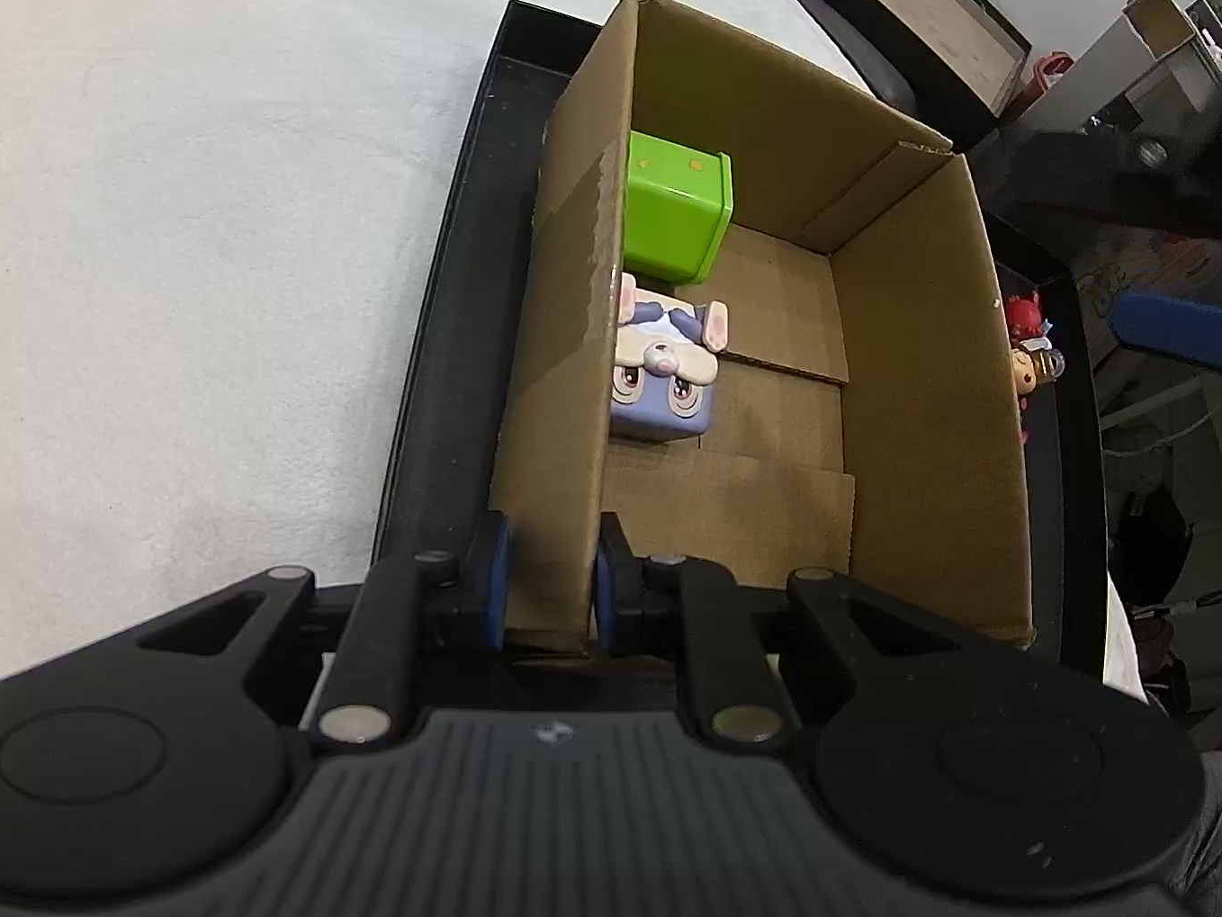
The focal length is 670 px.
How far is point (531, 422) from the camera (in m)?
0.168
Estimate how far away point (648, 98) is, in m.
0.220
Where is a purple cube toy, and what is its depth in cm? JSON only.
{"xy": [663, 367], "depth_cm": 20.0}
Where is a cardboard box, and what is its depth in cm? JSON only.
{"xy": [920, 345], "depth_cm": 22.4}
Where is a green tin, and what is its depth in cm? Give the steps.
Pixel: (672, 205)
Edges: (670, 283), (684, 146)
Size in the image = √((684 - 670)² + (283 - 146)²) = 138 px
True size ≈ 4.8 cm
Distance = focal length · true size / size in the image = 670 · 4.8 / 138 = 23.3 cm
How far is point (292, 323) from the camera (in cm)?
21.4
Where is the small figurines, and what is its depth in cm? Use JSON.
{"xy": [1028, 345], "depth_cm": 32.1}
